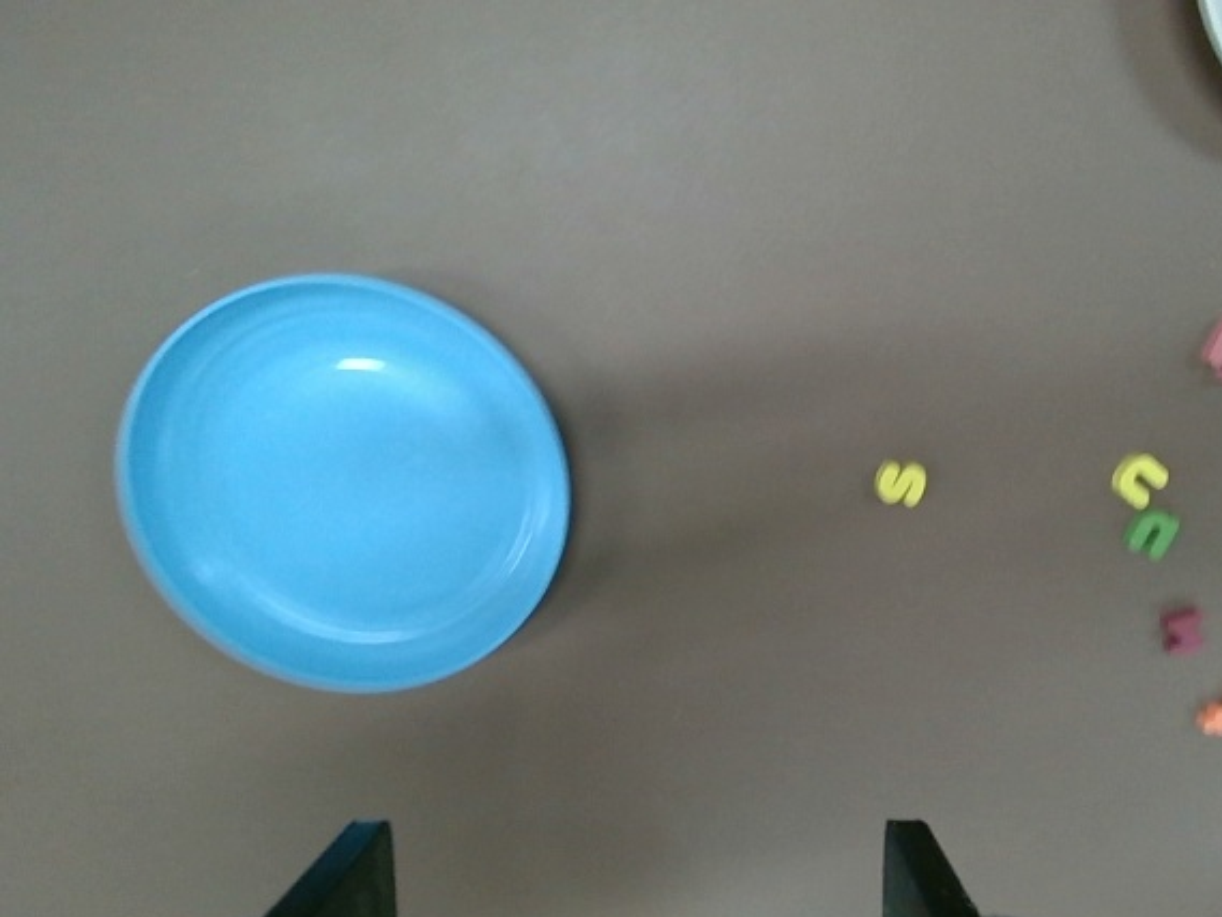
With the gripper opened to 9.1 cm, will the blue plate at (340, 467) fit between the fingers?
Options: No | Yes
No
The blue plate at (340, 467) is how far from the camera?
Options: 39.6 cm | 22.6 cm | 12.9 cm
39.6 cm
